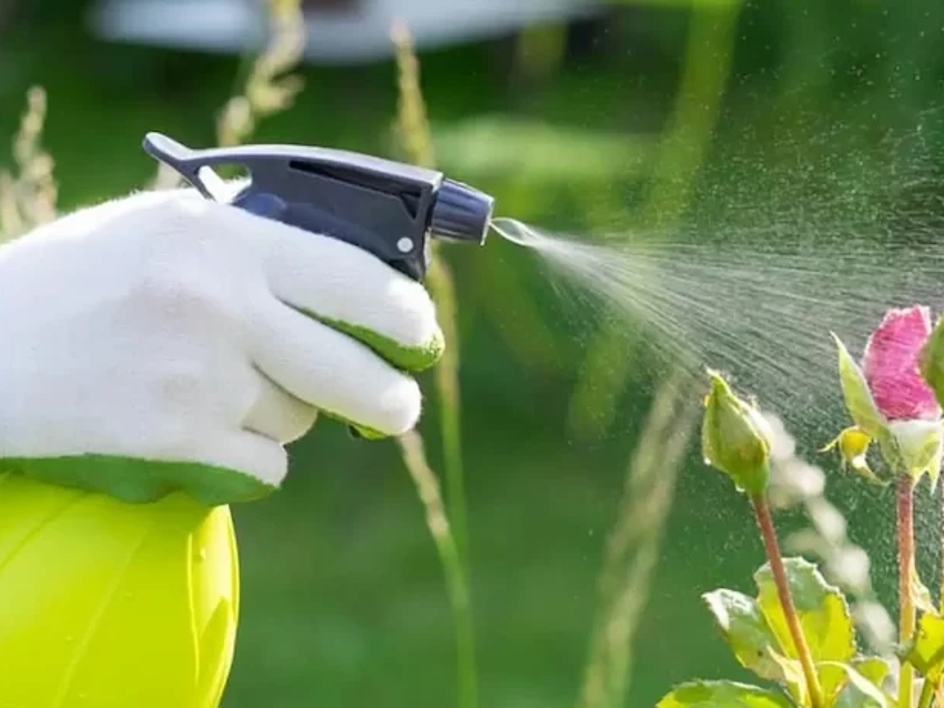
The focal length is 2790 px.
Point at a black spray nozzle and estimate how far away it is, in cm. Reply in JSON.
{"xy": [343, 195], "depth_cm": 96.7}
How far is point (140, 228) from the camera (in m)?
0.962
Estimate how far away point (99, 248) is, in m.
0.965
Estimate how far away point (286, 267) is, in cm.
95.4
